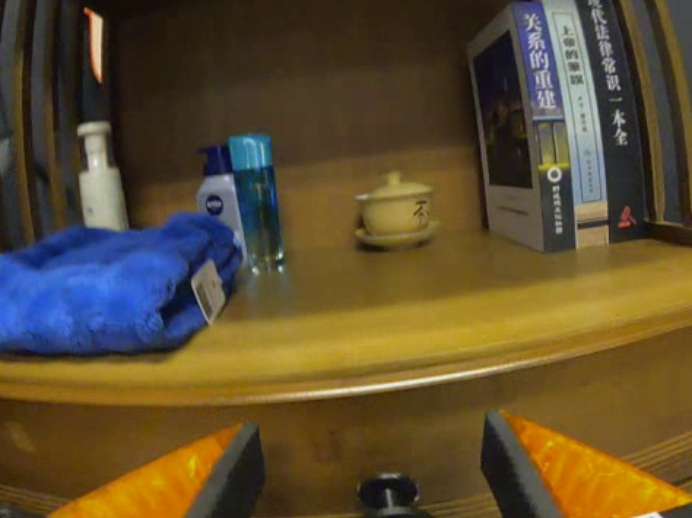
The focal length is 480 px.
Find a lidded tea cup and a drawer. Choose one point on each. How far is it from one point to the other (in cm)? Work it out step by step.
Lidded tea cup: at (397, 210), depth ≈ 47.6 cm
Drawer: at (384, 458), depth ≈ 20.4 cm
Difference across the image ≈ 15.2 cm
Depth difference = 47.6 - 20.4 = 27.2 cm
Distance = √(difference across the image² + depth difference²) = √(15.2² + 27.2²) = 31.2 cm
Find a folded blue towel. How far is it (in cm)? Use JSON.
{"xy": [89, 291], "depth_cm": 22.7}
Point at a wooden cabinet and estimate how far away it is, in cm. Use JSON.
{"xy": [355, 378], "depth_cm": 20.6}
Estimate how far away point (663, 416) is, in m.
0.22
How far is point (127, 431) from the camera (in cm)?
19.8
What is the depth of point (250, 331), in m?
0.27
